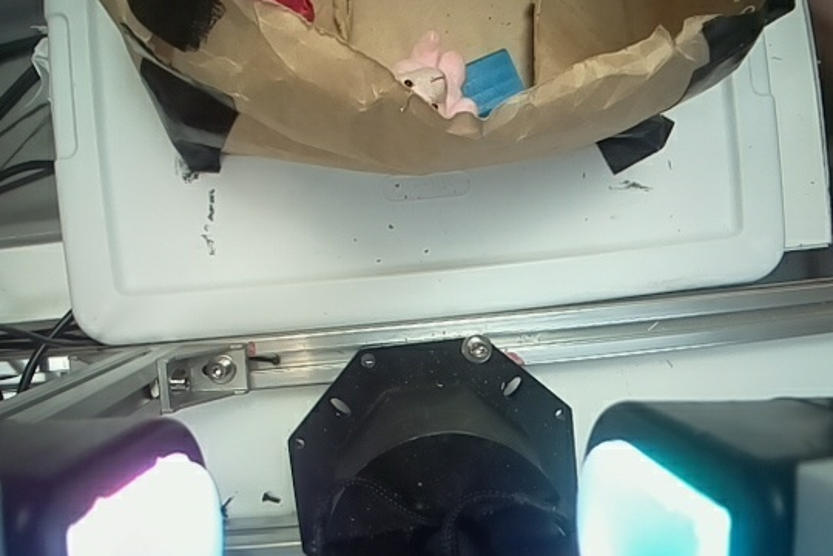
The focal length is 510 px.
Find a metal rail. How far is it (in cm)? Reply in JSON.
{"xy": [607, 335], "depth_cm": 27.5}
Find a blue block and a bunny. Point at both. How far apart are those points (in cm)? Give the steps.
Blue block: pixel (492, 82), depth ≈ 27.3 cm
Bunny: pixel (434, 76), depth ≈ 26.7 cm
Difference across the image ≈ 3.2 cm
Depth difference = 27.3 − 26.7 = 0.6 cm
Straight-line distance = √(difference across the image² + depth difference²) = √(3.2² + 0.6²) = 3.3 cm
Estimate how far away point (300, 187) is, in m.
0.277
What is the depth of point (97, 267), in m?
0.271
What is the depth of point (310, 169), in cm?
27.7
